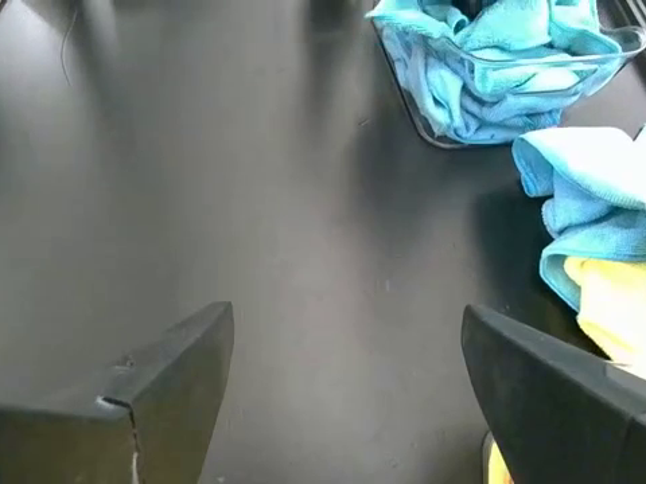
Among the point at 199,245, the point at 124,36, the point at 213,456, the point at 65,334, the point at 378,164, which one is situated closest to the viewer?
the point at 213,456

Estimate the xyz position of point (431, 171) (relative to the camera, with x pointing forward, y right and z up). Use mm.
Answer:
(399, 98, 64)

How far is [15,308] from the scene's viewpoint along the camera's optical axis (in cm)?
30.1

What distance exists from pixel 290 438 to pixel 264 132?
26.4 cm

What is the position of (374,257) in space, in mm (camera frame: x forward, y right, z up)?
(349, 41, -12)

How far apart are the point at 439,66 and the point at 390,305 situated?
0.210m

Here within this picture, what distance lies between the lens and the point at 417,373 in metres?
0.305

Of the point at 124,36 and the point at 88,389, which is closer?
the point at 88,389

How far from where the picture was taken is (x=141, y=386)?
62mm

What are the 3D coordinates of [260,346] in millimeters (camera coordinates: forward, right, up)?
(305, -44, -73)

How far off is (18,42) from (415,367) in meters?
0.498

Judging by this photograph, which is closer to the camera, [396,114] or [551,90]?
[551,90]

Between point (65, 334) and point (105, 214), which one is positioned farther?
point (105, 214)

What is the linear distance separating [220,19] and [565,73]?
357 mm

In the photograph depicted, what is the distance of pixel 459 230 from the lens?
369 millimetres

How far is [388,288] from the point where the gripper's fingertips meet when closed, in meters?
0.231

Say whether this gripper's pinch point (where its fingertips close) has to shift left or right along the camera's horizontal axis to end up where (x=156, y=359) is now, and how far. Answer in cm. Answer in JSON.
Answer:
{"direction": "left", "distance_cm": 3.6}

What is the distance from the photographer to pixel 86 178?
14.28 inches

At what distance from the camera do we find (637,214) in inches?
11.98

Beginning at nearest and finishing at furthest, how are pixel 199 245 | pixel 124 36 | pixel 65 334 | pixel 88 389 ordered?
1. pixel 88 389
2. pixel 65 334
3. pixel 199 245
4. pixel 124 36

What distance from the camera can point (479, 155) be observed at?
0.415 meters

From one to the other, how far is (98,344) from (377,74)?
0.364 meters

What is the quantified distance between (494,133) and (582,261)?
146mm

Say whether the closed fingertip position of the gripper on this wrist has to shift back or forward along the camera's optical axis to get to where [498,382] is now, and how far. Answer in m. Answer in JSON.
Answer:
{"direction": "back", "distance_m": 0.020}

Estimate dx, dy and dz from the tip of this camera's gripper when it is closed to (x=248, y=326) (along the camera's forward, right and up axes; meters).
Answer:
(0.202, -0.062, -0.041)

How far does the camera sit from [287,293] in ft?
1.071

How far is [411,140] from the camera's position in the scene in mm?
416
